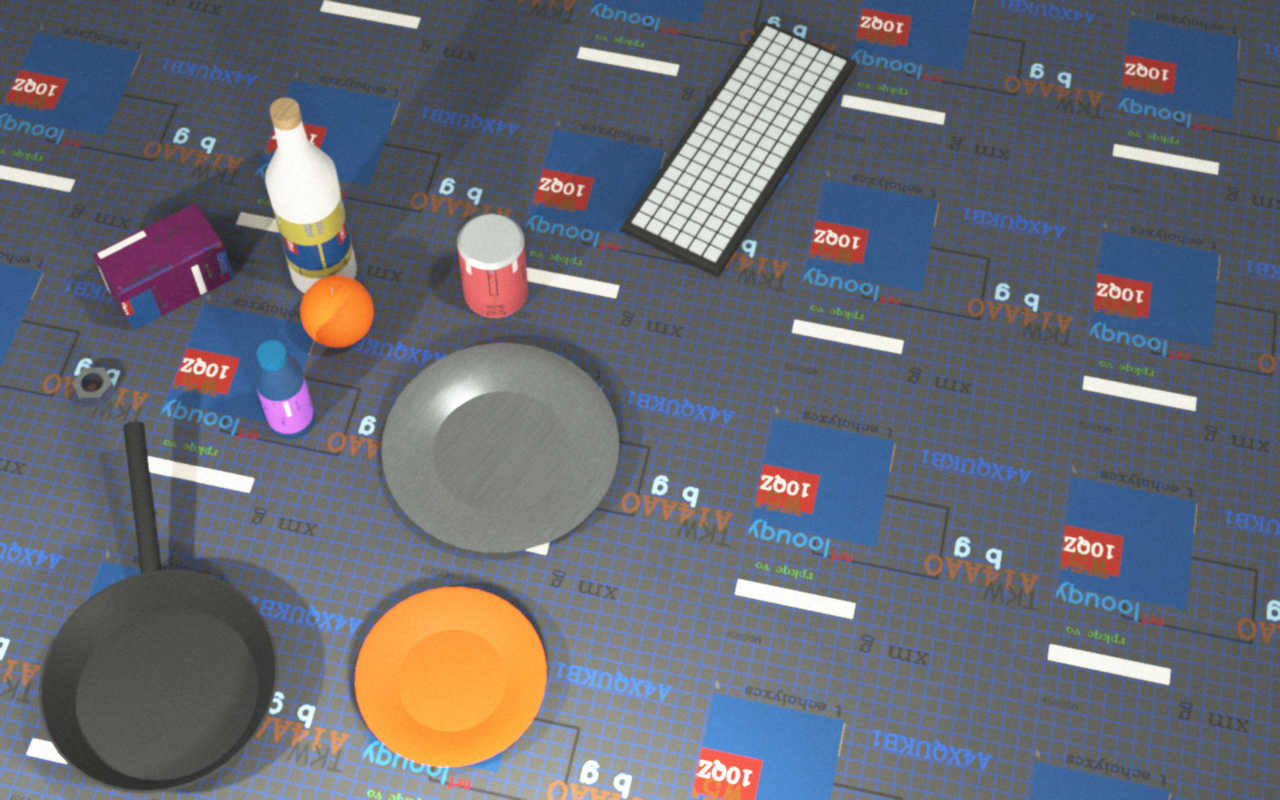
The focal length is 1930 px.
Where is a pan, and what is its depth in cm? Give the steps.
Pixel: (157, 668)
Opposite edges: (94, 595), (277, 656)
Size in the image = sqrt((277 - 94)^2 + (656 - 595)^2) = 193 px
True size: about 20.4 cm
Distance = focal length * true size / size in the image = 1930 * 20.4 / 193 = 204.0 cm
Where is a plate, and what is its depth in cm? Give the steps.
Pixel: (450, 676)
Opposite edges: (356, 677), (545, 677)
Size in the image = 545 - 356 = 189 px
True size: about 19.4 cm
Distance = focal length * true size / size in the image = 1930 * 19.4 / 189 = 198.1 cm
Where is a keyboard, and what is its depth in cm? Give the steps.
Pixel: (738, 148)
Opposite edges: (696, 119), (783, 176)
Size in the image = sqrt((783 - 696)^2 + (176 - 119)^2) = 104 px
True size: about 12.9 cm
Distance = focal length * true size / size in the image = 1930 * 12.9 / 104 = 239.4 cm
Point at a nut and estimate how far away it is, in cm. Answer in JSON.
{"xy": [90, 378], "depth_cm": 216.0}
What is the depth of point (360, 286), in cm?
216.3
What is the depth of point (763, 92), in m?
2.360
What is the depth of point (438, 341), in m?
2.199
